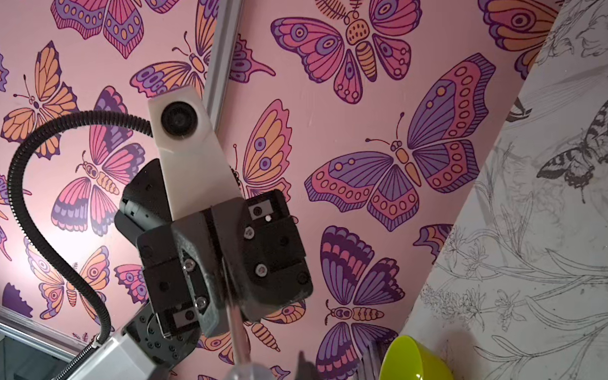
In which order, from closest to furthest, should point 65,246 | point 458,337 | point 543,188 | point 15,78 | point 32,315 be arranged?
point 543,188 < point 458,337 < point 15,78 < point 65,246 < point 32,315

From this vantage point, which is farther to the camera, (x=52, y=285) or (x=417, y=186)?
(x=52, y=285)

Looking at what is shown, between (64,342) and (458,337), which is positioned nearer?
(458,337)

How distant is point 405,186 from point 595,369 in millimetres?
321

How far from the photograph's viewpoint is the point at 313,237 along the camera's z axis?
23.87 inches

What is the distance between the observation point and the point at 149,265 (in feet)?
0.621

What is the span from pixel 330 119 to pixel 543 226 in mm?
287

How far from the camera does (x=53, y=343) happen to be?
2.261 ft

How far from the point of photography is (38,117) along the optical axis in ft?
1.829

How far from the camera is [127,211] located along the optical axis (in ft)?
0.864

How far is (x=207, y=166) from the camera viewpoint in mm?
204

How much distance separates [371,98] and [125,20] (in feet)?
1.359

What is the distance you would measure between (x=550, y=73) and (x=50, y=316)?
3.218 ft

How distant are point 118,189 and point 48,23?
0.984 feet

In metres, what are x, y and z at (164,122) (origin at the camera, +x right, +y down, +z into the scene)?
(-0.082, -0.037, 0.185)

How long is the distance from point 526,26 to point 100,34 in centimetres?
62.8

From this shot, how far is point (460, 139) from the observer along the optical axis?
1.818 feet

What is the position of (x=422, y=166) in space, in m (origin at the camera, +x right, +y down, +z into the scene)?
(0.172, -0.033, 0.566)

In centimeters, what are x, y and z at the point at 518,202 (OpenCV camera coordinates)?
(21.6, 1.3, 40.7)

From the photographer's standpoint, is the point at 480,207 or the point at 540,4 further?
the point at 540,4

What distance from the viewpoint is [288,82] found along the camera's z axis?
531 mm

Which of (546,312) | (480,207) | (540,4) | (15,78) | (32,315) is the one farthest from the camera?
(32,315)

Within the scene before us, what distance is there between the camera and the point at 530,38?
1.696ft
